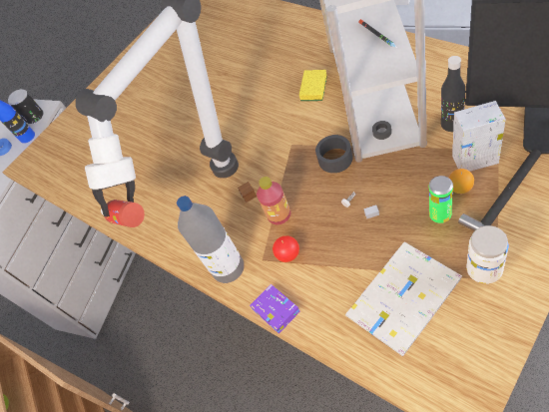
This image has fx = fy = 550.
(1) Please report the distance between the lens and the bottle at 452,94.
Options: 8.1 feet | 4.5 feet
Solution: 4.5 feet
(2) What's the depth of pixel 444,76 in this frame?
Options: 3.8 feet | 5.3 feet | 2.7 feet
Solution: 5.3 feet
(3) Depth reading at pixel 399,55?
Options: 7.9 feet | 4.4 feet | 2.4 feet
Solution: 4.4 feet
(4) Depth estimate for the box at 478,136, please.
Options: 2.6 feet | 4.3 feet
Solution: 4.3 feet
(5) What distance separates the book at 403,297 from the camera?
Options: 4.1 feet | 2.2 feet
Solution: 4.1 feet
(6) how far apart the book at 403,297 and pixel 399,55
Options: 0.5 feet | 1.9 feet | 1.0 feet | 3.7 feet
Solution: 1.9 feet
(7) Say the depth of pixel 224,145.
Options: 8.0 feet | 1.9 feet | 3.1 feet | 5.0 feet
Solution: 5.0 feet
